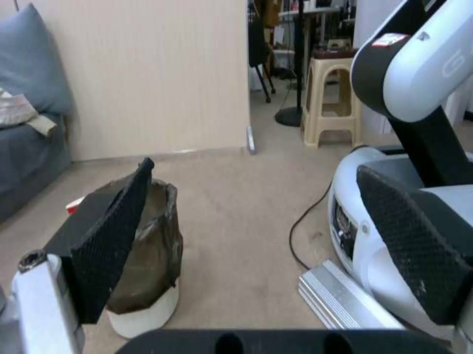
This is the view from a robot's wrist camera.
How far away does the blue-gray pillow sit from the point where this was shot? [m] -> 1.301 m
